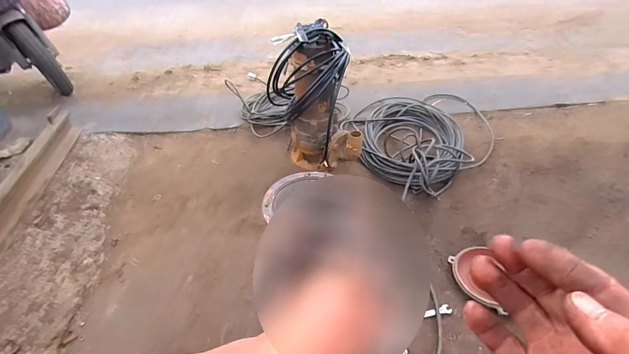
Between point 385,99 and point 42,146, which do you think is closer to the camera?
point 42,146

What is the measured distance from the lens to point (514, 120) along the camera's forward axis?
1.471m

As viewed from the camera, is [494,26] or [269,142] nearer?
[269,142]

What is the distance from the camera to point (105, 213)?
106.7cm

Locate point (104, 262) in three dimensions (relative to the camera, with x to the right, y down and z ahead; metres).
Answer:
(-0.602, 0.244, 0.951)

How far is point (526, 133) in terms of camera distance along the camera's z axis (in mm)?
1396

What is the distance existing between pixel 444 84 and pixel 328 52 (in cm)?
88.7

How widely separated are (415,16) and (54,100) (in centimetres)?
242.2

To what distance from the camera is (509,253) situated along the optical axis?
212 millimetres

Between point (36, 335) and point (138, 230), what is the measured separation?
360 millimetres

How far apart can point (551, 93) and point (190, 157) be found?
1.772 metres

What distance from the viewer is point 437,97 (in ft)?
5.234

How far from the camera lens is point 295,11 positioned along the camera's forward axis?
2.490 meters

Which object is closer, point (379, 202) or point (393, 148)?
point (379, 202)

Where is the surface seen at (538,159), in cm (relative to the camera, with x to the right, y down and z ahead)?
(84.8, -6.7, 125.9)

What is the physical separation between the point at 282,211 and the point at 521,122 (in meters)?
1.338

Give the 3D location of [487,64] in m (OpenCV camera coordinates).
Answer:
(0.985, -0.641, 1.886)

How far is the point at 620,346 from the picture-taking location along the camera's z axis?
14.4 centimetres

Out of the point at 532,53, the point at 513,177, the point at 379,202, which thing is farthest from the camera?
the point at 532,53

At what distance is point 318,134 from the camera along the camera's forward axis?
3.727 ft

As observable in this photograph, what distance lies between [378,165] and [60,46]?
223.5 centimetres

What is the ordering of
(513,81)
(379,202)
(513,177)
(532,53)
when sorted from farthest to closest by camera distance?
(532,53)
(513,81)
(513,177)
(379,202)

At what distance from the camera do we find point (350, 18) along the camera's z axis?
2.518 meters
